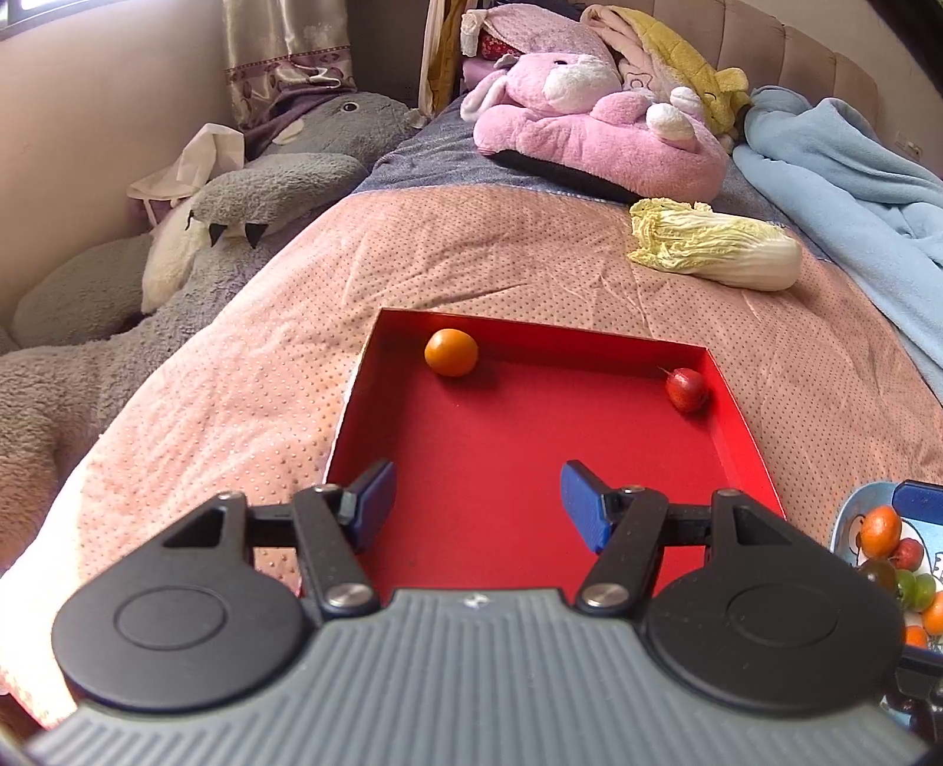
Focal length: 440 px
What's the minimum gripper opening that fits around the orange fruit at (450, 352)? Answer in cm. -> about 3.4 cm
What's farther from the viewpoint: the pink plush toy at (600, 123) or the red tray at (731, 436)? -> the pink plush toy
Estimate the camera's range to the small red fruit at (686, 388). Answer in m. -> about 0.274 m
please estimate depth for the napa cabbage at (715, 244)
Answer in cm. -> about 39.4 cm
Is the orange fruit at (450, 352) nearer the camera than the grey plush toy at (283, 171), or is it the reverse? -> the orange fruit
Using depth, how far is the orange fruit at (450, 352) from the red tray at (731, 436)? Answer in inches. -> about 7.6 in
